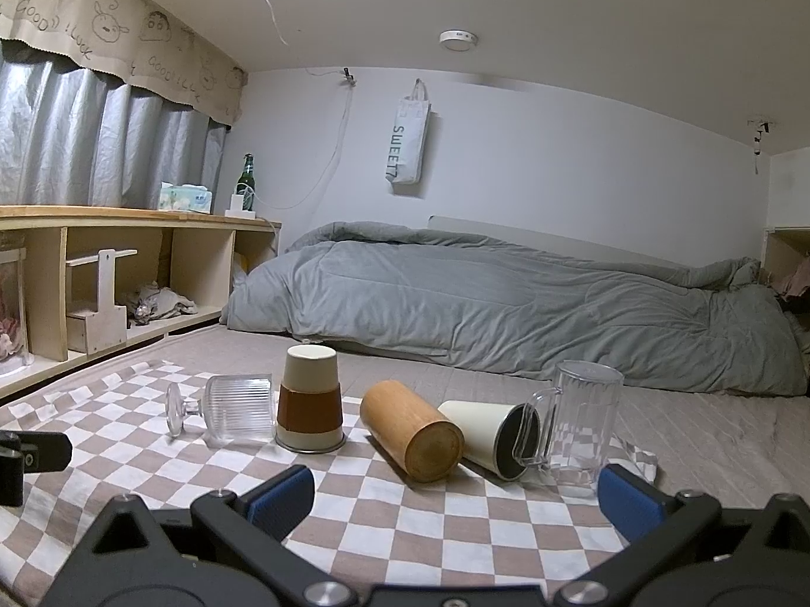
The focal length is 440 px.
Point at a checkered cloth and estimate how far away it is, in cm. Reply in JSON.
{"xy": [468, 528], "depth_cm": 35.5}
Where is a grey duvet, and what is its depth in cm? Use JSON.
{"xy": [474, 302], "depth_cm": 121.6}
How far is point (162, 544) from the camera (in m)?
0.060
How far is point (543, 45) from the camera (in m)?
1.089
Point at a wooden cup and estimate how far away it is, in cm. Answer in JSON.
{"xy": [419, 438], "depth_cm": 40.5}
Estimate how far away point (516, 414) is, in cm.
43.9
